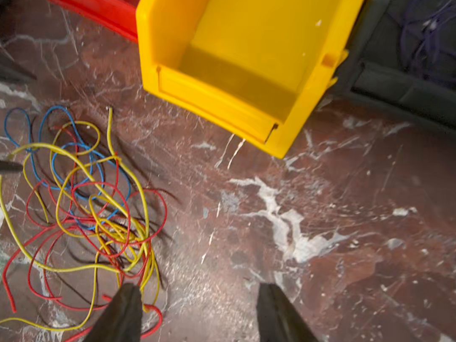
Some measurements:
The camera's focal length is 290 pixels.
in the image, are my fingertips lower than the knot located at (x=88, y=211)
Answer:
Yes.
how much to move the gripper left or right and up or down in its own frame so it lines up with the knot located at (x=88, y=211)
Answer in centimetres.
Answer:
10.6 cm left, then 9.5 cm down.
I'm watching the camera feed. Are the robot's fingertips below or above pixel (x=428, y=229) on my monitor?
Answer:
Below.
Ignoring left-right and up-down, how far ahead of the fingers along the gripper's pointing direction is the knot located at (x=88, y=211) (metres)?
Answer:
Around 0.147 m.
